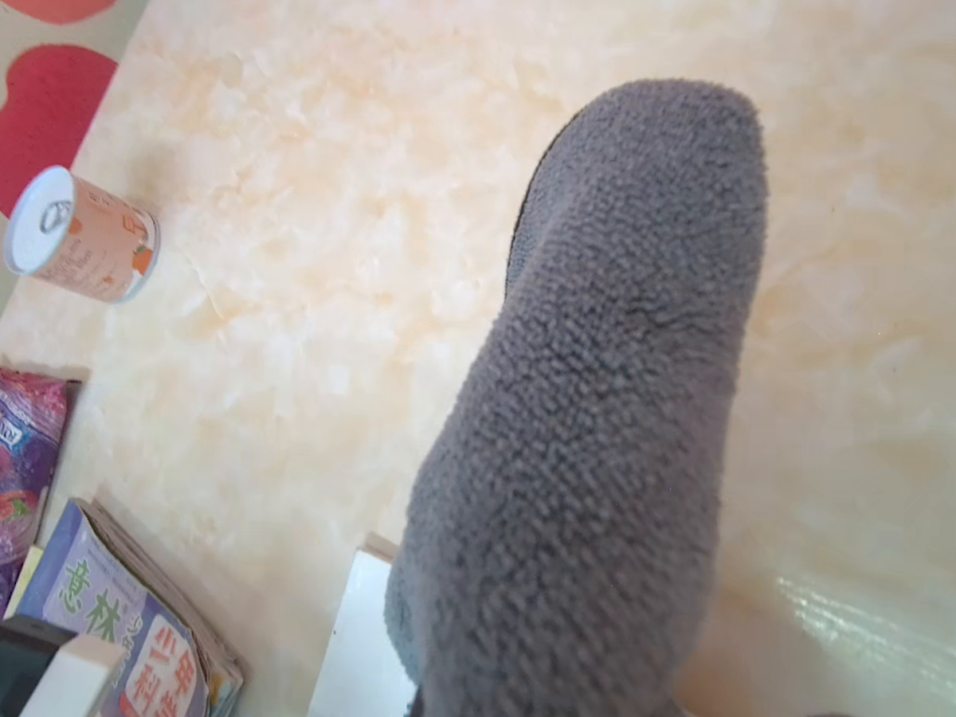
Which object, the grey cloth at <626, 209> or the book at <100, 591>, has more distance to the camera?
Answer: The book
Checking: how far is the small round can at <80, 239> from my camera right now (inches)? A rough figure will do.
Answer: 14 inches
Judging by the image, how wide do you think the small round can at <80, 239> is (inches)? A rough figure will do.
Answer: 3 inches
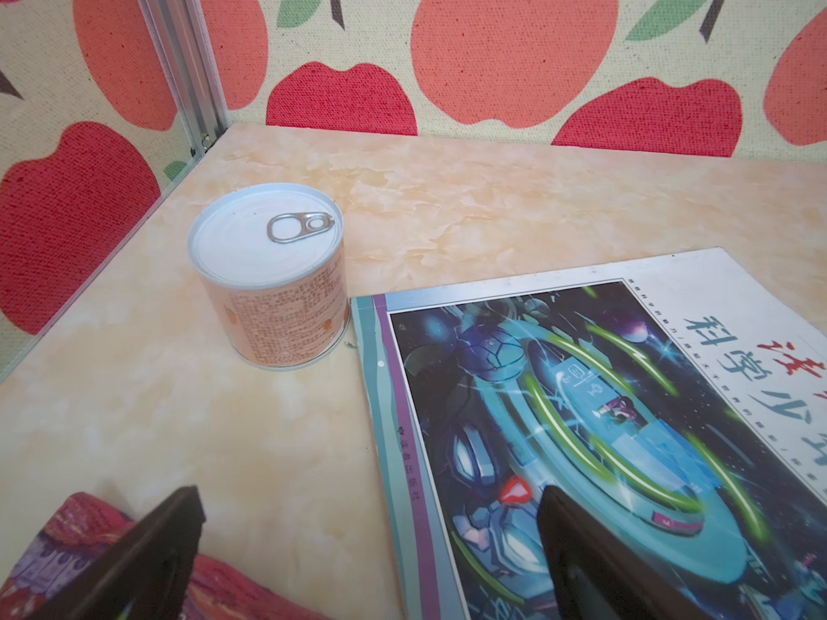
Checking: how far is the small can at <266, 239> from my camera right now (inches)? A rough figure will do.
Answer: 6 inches
